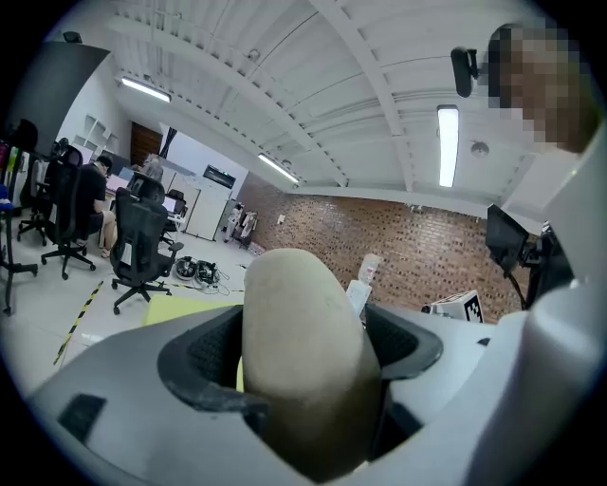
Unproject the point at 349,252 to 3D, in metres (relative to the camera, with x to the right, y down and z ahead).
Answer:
(0.907, 0.303, 2.775)

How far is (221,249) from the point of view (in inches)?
150.99

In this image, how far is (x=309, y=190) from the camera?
13.293 ft

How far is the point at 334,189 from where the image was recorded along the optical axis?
3466 millimetres

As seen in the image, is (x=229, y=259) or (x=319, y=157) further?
(x=229, y=259)

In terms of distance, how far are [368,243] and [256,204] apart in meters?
5.19

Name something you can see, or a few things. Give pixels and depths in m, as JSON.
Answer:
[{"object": "case", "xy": [304, 361], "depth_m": 0.072}]

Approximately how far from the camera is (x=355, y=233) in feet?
9.23

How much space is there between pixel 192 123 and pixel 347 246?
449.1cm

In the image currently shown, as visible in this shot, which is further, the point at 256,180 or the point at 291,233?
the point at 256,180

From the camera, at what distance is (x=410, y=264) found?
6.516ft

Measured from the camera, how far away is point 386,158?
2.05 metres

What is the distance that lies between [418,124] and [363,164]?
1.34 metres

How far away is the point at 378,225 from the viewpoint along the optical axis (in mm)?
2519

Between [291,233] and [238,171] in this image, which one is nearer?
[291,233]

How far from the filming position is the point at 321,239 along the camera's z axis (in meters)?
3.34

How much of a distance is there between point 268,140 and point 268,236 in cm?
292.5

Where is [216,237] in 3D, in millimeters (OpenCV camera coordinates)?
(-3339, -1, 4972)
